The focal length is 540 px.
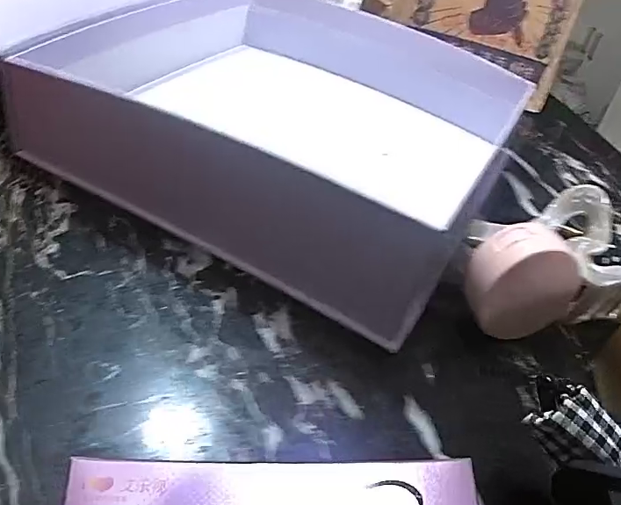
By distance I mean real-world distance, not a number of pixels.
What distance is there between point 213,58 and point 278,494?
1.139 feet

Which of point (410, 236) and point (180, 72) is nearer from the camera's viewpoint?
point (410, 236)

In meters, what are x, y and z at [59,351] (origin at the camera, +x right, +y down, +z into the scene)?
(-0.089, 0.033, 0.175)

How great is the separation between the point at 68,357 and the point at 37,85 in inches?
5.30

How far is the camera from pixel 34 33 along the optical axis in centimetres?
23.9

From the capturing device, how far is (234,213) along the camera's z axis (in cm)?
21.0

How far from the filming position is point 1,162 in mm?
254

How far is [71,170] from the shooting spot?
0.806 ft

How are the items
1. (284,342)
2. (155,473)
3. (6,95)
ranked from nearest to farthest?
(155,473) → (284,342) → (6,95)

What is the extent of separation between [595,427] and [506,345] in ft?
0.27

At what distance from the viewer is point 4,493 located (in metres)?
0.13

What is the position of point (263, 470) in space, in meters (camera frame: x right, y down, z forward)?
(-0.009, 0.044, 0.103)

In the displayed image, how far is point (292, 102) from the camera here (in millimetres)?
342

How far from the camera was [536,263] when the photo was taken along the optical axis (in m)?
0.20

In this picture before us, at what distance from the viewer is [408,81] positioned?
36.8 centimetres

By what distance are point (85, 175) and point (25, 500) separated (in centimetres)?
15.7

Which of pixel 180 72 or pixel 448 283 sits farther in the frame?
pixel 180 72

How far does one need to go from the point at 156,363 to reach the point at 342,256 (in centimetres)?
7.6

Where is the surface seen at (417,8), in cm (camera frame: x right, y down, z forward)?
(8.1, -18.6, 37.1)

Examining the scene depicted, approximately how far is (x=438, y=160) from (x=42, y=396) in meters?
0.26

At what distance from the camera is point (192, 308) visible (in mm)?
202

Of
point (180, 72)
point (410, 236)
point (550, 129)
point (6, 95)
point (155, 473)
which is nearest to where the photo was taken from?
point (155, 473)

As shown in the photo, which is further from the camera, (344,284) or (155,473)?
(344,284)
